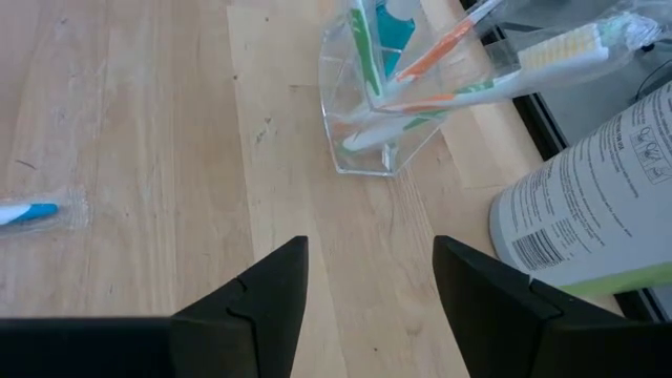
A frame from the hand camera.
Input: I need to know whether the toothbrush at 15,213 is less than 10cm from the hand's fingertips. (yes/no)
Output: no
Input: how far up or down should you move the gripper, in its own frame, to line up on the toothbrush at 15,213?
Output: 2.2cm down
